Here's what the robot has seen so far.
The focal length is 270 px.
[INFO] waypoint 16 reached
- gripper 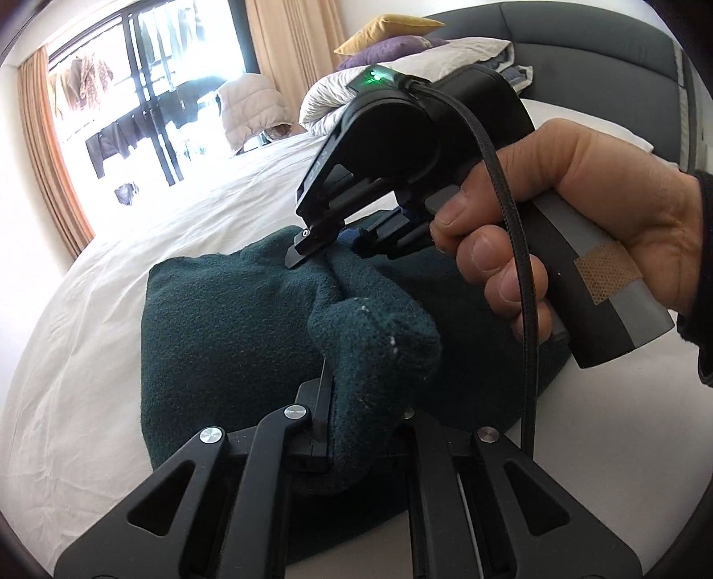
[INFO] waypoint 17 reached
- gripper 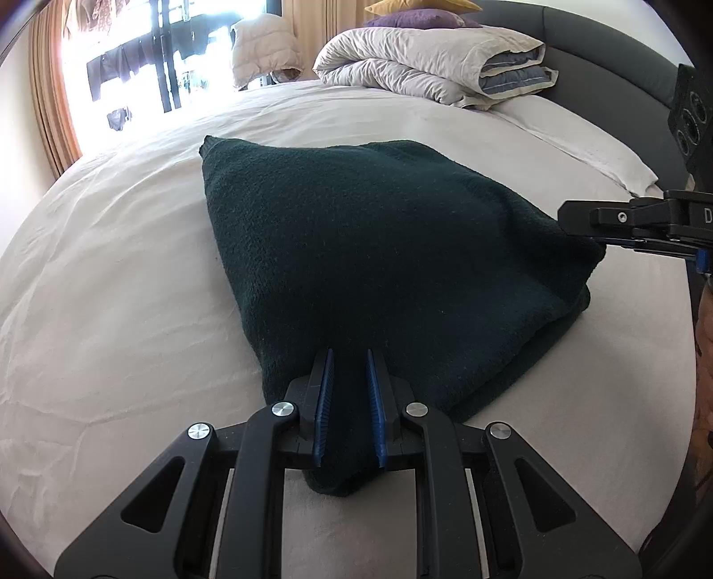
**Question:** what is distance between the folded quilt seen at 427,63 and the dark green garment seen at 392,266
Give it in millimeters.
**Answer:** approx. 923mm

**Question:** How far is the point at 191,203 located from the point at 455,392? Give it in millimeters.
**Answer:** approx. 282mm

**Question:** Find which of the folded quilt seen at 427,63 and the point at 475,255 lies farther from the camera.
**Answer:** the folded quilt seen at 427,63

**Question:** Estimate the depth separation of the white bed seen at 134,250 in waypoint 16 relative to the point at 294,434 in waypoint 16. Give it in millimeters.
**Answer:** approx. 427mm

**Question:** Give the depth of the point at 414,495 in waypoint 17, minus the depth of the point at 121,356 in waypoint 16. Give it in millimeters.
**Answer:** -140mm

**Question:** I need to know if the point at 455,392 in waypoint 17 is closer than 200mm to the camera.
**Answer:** yes

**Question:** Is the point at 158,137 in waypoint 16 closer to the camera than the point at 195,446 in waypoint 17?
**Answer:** no

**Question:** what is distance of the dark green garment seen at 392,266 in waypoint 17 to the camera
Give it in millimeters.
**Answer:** approx. 134mm

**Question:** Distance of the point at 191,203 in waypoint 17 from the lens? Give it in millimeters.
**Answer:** approx. 240mm

